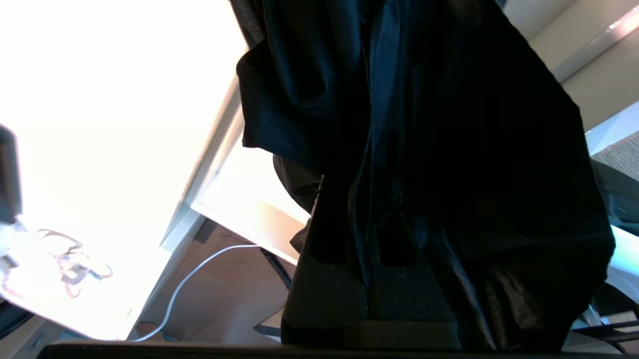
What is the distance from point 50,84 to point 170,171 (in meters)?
0.112

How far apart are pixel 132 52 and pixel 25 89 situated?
0.128 metres

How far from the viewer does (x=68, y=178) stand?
0.347m

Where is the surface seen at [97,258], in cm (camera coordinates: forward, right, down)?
(48.3, -33.5, 11.8)

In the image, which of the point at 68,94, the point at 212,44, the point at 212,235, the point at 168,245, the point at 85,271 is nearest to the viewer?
the point at 212,44

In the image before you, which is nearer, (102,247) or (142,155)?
(142,155)

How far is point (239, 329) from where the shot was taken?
171.7cm

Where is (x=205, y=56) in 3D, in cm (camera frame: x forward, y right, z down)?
(20.8, -7.4, -8.1)

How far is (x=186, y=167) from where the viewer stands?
287mm

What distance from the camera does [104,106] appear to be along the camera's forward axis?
25.9 centimetres

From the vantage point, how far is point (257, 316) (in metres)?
1.559

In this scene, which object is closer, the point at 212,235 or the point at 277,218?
the point at 277,218

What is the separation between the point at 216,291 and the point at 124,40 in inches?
56.77

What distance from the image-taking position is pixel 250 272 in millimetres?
1279

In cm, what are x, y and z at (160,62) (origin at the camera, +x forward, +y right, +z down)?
(21.9, -10.9, -8.1)

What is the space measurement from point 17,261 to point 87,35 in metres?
0.556

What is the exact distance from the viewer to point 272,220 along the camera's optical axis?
0.480 m

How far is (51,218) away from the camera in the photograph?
42.4 centimetres

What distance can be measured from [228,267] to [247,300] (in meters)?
0.274

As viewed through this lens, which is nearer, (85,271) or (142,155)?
(142,155)

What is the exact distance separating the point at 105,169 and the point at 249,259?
0.933m

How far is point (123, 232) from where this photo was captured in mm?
400

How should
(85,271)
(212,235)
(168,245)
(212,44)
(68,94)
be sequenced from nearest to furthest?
1. (212,44)
2. (68,94)
3. (168,245)
4. (85,271)
5. (212,235)
